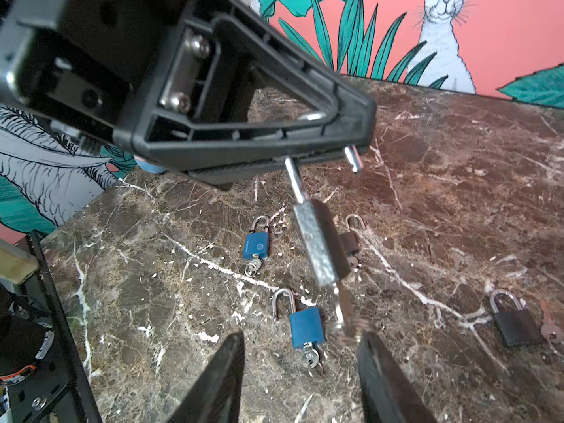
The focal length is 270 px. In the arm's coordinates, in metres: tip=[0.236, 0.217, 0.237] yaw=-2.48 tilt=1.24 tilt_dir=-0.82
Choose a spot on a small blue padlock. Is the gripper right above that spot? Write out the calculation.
Small blue padlock: pixel (306, 323)
Where the gripper would land: (356, 421)
Gap right in the image ≈ -0.042 m
Gap up in the image ≈ 0.084 m
Image right, in the arm's axes = (cos(yaw), sin(yaw)) = (cos(-2.48), sin(-2.48)) = (-0.789, -0.614)
Image up, in the arm's axes = (-sin(yaw), cos(yaw)) = (0.614, -0.789)
Move = gap right × image right + gap up × image up = -0.042 × (-0.789, -0.614) + 0.084 × (0.614, -0.789) = (0.085, -0.040) m
Target = tip + move = (0.236, 0.217) + (0.085, -0.040) = (0.321, 0.177) m
Distance to move = √(0.085² + (-0.040)²) = 0.094 m
Lined up (within 0.02 m)? 0.094 ≥ 0.02, so no
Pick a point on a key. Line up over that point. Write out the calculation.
Key: pixel (553, 335)
Where the gripper would land: (356, 421)
Gap right in the image ≈ 0.198 m
Gap up in the image ≈ 0.055 m
Image right, in the arm's axes = (cos(yaw), sin(yaw)) = (cos(-2.48), sin(-2.48)) = (-0.789, -0.614)
Image up, in the arm's axes = (-sin(yaw), cos(yaw)) = (0.614, -0.789)
Move = gap right × image right + gap up × image up = 0.198 × (-0.789, -0.614) + 0.055 × (0.614, -0.789) = (-0.122, -0.165) m
Target = tip + move = (0.236, 0.217) + (-0.122, -0.165) = (0.114, 0.052) m
Distance to move = √((-0.122)² + (-0.165)²) = 0.205 m
Lined up before the move (within 0.02 m)? 0.205 ≥ 0.02, so no
